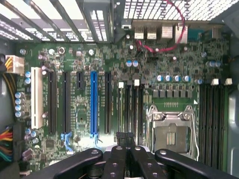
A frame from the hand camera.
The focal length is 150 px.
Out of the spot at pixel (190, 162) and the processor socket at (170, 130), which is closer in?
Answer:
the spot at pixel (190, 162)
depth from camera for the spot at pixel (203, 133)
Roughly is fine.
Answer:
23 centimeters
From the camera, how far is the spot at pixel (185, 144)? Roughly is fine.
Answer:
23 centimeters
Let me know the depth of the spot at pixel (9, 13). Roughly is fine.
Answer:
13 centimeters
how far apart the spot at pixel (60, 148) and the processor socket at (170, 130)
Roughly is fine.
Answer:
17 centimeters
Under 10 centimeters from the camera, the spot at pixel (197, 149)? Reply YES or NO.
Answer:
NO
